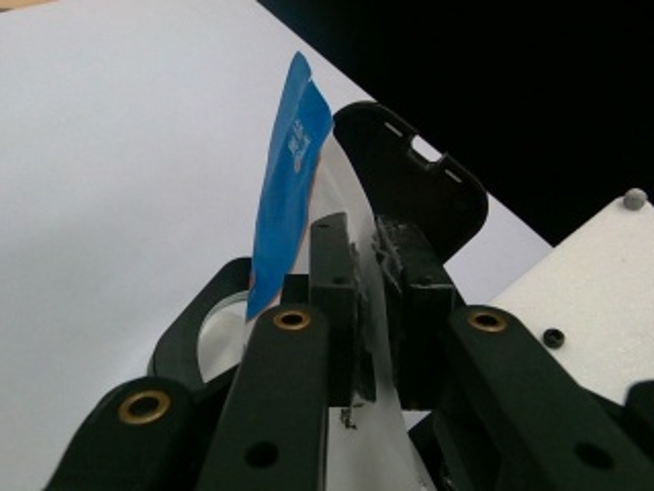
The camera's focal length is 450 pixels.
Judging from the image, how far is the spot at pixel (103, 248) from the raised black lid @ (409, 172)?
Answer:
7.3 in
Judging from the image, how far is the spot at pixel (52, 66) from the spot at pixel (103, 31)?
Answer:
2.5 in
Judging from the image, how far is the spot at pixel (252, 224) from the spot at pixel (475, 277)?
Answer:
8.1 in
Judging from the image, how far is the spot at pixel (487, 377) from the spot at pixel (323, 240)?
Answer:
1.9 in
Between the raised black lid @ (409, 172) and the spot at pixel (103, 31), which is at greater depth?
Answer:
the spot at pixel (103, 31)
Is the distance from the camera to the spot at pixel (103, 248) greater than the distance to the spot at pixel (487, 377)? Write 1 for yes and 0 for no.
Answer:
1
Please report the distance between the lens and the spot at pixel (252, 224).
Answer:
12.4 in
